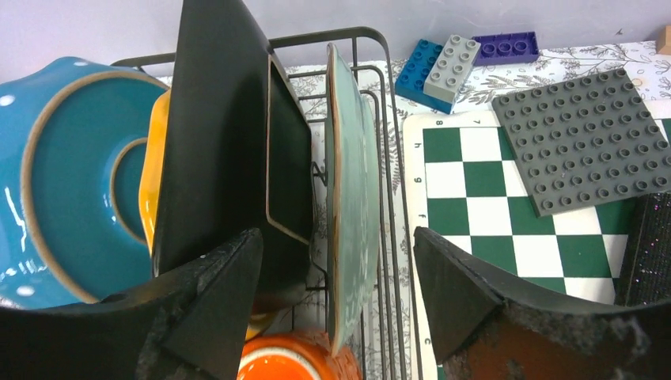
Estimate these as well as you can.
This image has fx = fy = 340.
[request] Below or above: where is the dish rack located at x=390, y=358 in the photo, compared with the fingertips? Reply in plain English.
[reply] The dish rack located at x=390, y=358 appears below the fingertips in the photo.
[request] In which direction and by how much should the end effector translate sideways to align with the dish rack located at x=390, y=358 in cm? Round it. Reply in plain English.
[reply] About 4 centimetres right, I think.
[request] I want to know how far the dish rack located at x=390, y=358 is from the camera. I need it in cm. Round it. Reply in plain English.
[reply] I'd say 29 centimetres.
